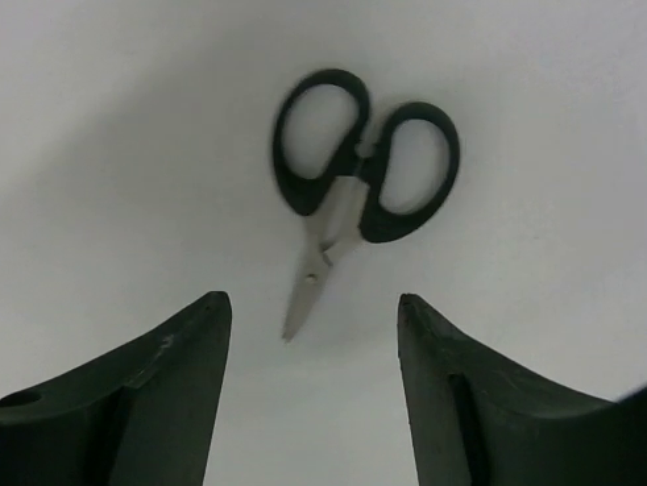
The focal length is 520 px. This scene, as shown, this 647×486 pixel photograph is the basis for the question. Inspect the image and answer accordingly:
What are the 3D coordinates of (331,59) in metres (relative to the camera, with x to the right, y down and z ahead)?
(0.002, -0.055, 0.155)

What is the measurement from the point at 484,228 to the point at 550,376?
0.07 metres

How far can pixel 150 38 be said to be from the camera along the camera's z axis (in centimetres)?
16.4

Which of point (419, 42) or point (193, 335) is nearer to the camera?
point (193, 335)

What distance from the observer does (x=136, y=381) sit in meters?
0.08

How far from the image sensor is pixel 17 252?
9.19 inches

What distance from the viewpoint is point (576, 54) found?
0.14 metres

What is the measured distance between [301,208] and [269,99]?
39 millimetres

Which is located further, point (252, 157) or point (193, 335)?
point (252, 157)

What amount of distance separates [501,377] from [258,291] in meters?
0.14

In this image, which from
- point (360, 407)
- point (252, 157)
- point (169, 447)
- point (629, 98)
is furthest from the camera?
point (360, 407)

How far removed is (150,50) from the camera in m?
0.17

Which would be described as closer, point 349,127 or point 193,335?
point 193,335

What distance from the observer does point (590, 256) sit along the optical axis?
17.0 cm

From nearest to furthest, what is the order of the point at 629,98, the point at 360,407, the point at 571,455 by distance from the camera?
the point at 571,455, the point at 629,98, the point at 360,407

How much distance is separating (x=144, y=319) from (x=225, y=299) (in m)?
0.11

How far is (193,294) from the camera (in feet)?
0.73

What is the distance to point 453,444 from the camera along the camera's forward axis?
8.1 centimetres

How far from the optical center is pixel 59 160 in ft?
0.65

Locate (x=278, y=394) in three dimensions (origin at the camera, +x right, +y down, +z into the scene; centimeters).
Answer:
(-2.2, 7.3, 24.7)

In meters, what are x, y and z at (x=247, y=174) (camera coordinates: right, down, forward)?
(-0.027, -0.024, 0.183)

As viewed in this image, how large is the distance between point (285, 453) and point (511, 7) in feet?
0.77

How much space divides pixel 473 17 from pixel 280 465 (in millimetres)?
241
